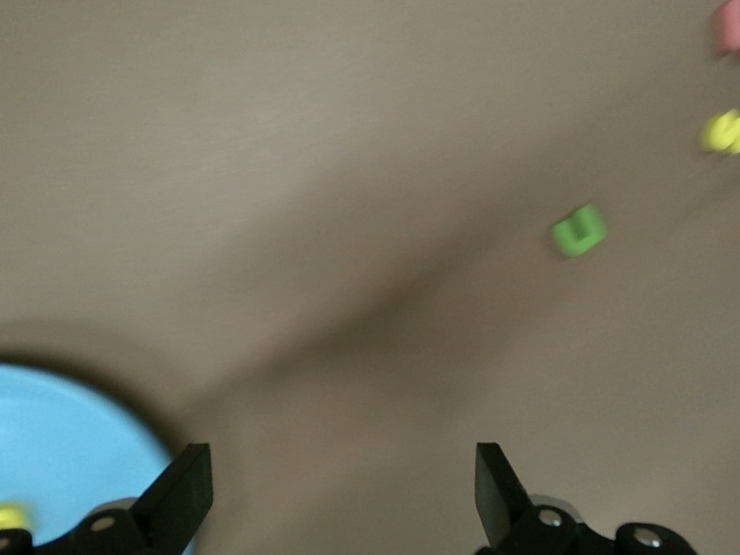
Question: Guess how far the blue plate at (59, 451) is from the lens. Reply in plain English.
Answer: The z-distance from the camera to the blue plate at (59, 451) is 245 mm.

Question: How far away from the viewer does the spot at (178, 468) sit? Reply in plain English.
Answer: The spot at (178, 468) is at a depth of 130 mm.

Question: Could you estimate how far the spot at (383, 494) is from the camera? Reply in plain English.
Answer: The picture puts the spot at (383, 494) at a depth of 285 mm.

Question: What's the range from the camera to the spot at (326, 295)? Reply in plain English.
Answer: The estimated depth of the spot at (326, 295) from the camera is 254 mm.

Question: Who's closer to the camera, the spot at (408, 241) or the spot at (635, 465)? Reply in plain English.
Answer: Of the spot at (635, 465) and the spot at (408, 241), the one nearer the lens is the spot at (408, 241).

Question: What's the distance to the spot at (219, 180) from the camera position? Reply in plain English.
Answer: The camera sees the spot at (219, 180) at a depth of 234 mm.

